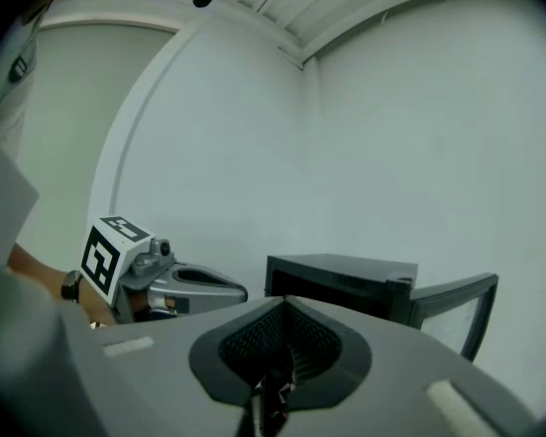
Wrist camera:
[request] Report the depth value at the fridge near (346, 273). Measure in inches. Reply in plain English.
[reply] I'd estimate 10 inches.
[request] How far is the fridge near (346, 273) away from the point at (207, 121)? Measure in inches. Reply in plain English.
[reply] Approximately 31 inches.
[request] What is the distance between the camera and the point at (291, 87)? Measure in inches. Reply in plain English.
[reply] 36 inches or so.
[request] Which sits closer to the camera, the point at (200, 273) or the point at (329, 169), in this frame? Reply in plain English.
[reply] The point at (200, 273) is in front.
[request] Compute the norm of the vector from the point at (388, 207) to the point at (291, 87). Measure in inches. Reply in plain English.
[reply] About 42 inches apart.
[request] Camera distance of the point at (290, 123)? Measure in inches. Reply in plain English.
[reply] Maybe 35 inches.
